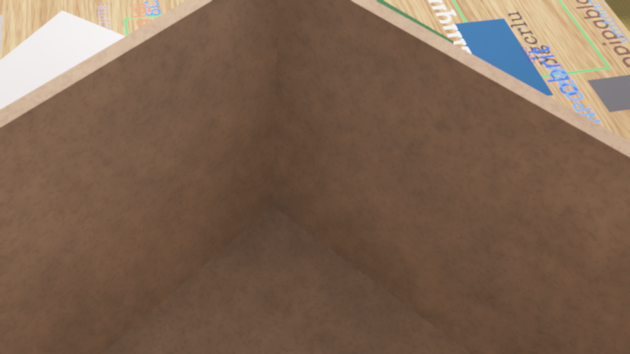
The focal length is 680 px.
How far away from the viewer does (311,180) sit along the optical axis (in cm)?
46.6

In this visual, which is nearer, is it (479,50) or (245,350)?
(245,350)

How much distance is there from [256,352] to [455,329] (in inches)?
5.23

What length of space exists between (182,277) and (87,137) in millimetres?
179

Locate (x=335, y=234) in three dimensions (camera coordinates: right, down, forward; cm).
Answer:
(1.4, 4.1, 48.8)

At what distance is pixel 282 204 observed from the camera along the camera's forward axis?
51.5 centimetres

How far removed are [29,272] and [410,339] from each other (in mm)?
249

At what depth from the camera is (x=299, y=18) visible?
0.374 metres

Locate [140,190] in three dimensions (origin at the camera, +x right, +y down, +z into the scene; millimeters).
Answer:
(-96, 8, 375)

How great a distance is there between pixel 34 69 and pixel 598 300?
46.8 cm

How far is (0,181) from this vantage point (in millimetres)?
289

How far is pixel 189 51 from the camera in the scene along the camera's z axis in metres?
0.341

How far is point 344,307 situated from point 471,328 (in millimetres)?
88

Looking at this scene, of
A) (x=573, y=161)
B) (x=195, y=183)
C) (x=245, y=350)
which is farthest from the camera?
(x=245, y=350)

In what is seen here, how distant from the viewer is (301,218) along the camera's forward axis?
19.97 inches

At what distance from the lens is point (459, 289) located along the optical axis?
1.391 feet

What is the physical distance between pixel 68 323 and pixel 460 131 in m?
0.245

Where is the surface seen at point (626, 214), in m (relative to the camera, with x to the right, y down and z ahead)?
(0.138, 0.017, 0.304)

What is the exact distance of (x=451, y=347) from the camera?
462 millimetres

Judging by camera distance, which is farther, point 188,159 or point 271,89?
point 271,89

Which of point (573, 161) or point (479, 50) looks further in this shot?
point (479, 50)

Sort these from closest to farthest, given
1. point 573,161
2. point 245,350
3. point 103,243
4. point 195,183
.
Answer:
point 573,161, point 103,243, point 195,183, point 245,350

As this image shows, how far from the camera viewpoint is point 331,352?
0.454 metres
